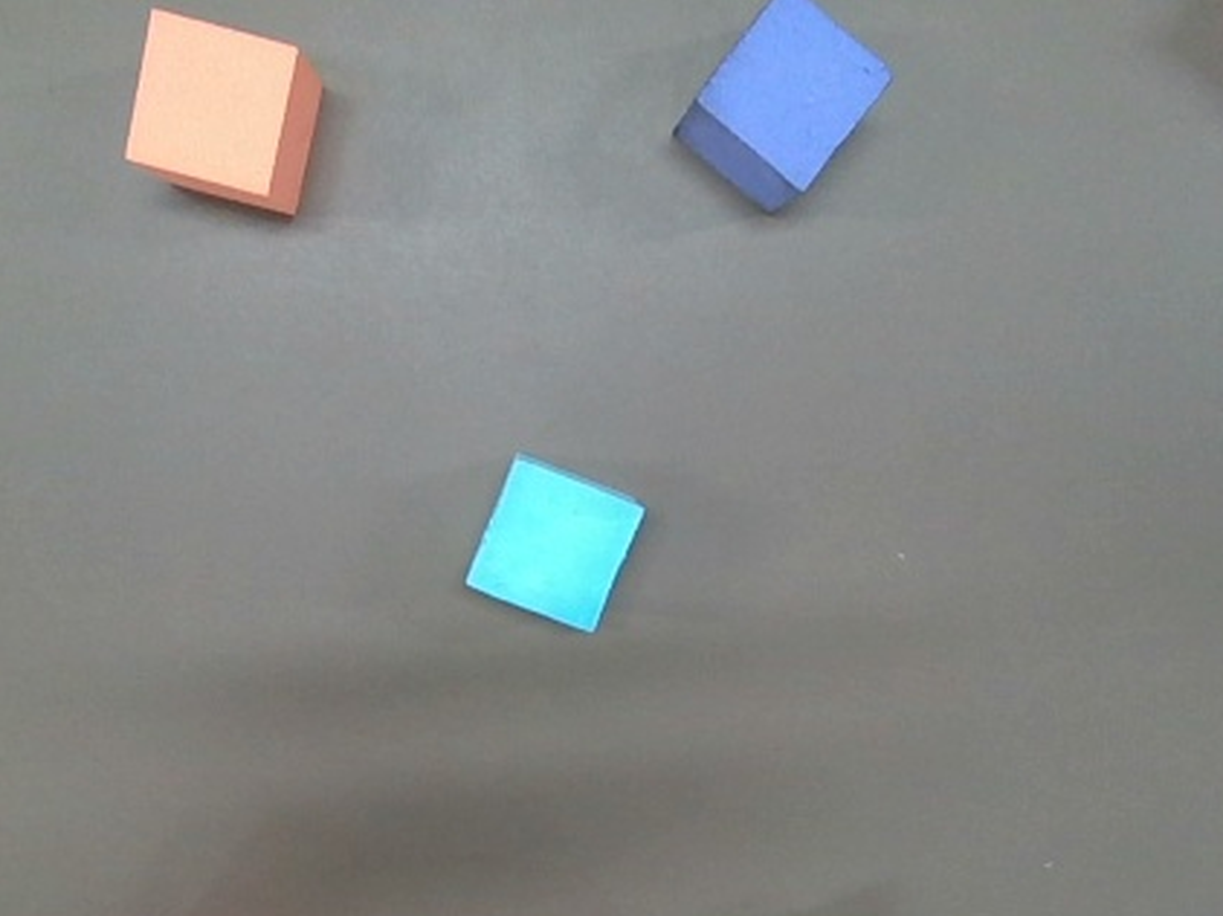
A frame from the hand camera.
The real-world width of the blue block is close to 5.9 cm.
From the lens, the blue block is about 49.0 cm away.
